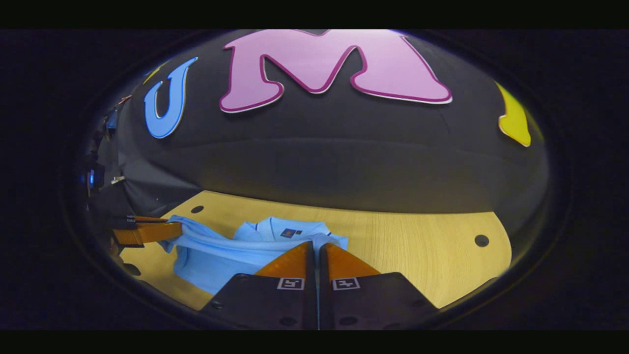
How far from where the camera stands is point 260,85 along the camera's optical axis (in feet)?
0.56

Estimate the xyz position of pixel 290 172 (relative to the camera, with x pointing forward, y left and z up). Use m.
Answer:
(0.329, 0.054, 0.040)

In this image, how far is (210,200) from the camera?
494mm

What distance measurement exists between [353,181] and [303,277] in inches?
10.16

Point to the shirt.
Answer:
(211, 258)

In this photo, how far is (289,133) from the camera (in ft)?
0.82

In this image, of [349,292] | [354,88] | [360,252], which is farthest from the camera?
[360,252]

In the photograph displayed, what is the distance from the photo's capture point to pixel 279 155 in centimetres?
29.5

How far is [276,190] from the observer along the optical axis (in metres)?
0.39

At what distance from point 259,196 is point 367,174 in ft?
1.10

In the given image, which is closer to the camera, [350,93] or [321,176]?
[350,93]

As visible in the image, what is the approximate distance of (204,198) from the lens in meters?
0.51

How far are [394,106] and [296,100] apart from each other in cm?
15.6

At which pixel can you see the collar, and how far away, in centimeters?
[290,231], 34.3 centimeters

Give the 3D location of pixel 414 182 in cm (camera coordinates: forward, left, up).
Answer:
(26.0, -21.1, 1.5)

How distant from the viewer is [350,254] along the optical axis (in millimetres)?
113

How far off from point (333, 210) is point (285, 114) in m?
0.30

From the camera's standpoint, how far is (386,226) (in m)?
0.33

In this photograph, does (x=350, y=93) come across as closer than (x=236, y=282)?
No
